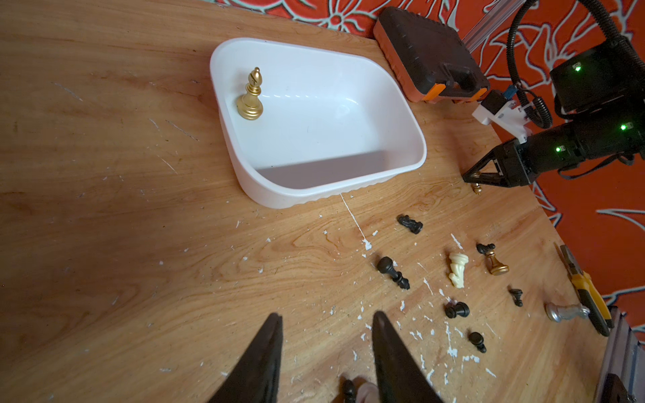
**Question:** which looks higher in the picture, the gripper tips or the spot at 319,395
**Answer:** The gripper tips.

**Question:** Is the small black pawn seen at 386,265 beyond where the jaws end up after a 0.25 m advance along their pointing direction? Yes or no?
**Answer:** No.

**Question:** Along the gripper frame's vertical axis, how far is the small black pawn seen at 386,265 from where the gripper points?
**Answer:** 0.096 m down.

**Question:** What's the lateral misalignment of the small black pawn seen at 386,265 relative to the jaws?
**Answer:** 0.069 m to the right.

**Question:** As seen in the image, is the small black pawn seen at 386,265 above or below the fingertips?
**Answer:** Above.

